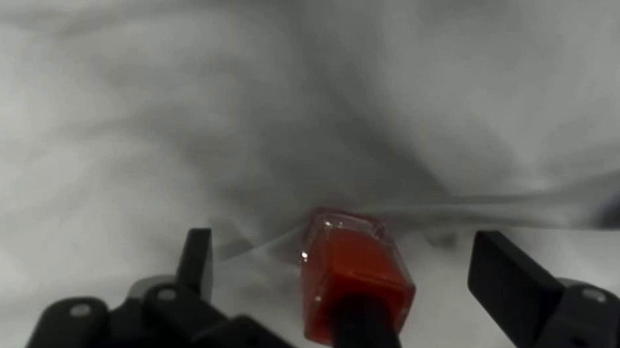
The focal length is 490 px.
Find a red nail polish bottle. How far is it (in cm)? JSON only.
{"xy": [358, 268], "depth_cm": 14.2}
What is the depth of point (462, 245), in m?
0.178
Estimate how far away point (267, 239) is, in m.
0.182
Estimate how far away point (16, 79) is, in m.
0.167
